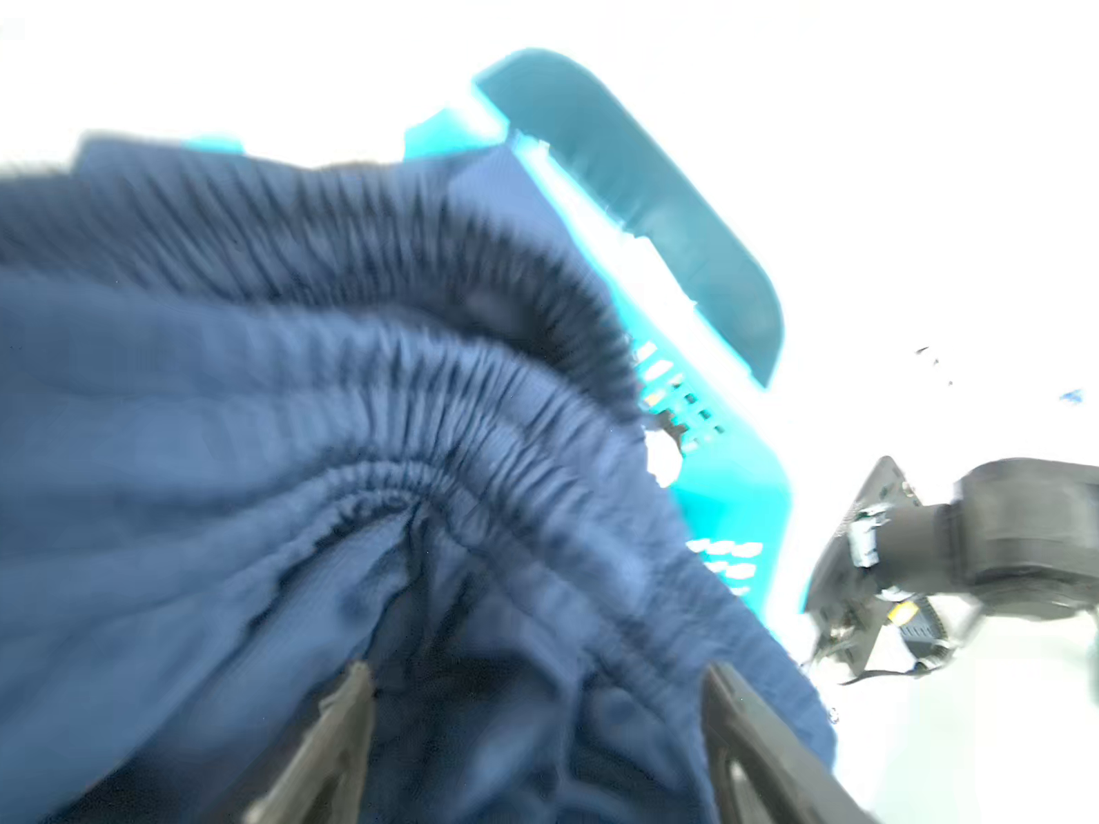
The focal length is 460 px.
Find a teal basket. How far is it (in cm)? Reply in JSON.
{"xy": [617, 201], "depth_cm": 34.4}
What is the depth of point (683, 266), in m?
0.35
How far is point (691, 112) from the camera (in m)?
0.47
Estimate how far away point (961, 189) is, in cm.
47.8
